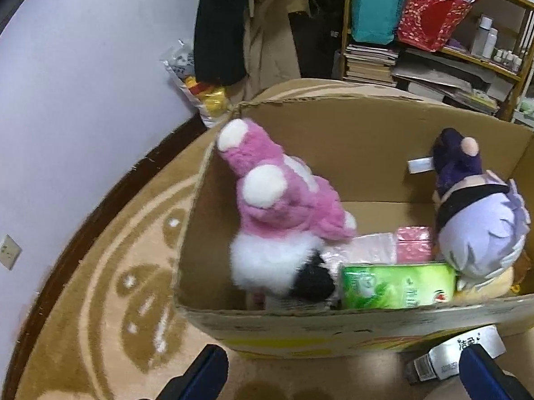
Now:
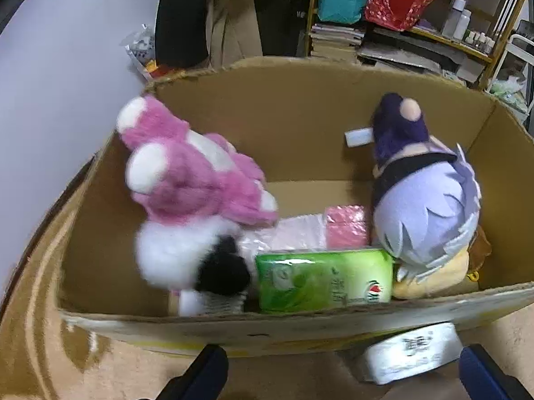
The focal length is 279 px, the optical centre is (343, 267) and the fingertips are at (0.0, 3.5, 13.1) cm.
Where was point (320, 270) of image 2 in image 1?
[397, 280]
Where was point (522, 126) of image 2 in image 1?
out of view
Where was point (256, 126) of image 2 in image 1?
[332, 151]
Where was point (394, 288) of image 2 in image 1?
[455, 296]
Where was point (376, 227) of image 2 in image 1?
[441, 245]
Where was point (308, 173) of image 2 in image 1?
[372, 195]
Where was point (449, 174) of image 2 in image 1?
[504, 203]
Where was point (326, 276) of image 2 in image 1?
[402, 286]
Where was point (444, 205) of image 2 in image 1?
[501, 228]
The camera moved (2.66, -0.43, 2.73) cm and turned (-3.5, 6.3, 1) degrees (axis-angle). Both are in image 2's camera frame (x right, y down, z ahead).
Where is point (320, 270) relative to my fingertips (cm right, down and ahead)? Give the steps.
Same point in image 1: (397, 280)
Lens distortion: small
Without the rotation = (397, 280) rotated by (3.5, -6.3, -1) degrees = (366, 262)
Shift in x = 366 - 320 = 46 px
Pixels from centre = 366 - 343 = 23 px
Depth = (focal length · move right - pixels from centre · move ahead) / shift = (279 · 2.66 - 23 · 2.73) / 46 = (742.14 - 62.79) / 46 = 679.35 / 46 = 14.8 cm
Right of the camera = (x - centre x) · depth / focal length = (320 - 343) · 14.8 / 279 = -1.2 cm
Down from the camera = (y - centre y) · depth / focal length = (270 - 267) · 14.8 / 279 = 0.2 cm
Offset = (right, down, depth) - fingertips = (-1.2, 0.2, 14.8) - (0.0, 3.5, 13.1) = (-1.2, -3.3, 1.7) cm
Between the fingers? no
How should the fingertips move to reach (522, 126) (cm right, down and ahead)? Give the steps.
Same point in image 1: out of view, so can't triangulate
Estimated depth ≈ 14.5 cm
Right of the camera ≈ 12.4 cm
Down from the camera ≈ -9.8 cm
Offset = (right, down, depth) - fingertips = (12.4, -9.8, 14.5) - (0.0, 3.5, 13.1) = (12.4, -13.3, 1.4) cm
Between the fingers? no
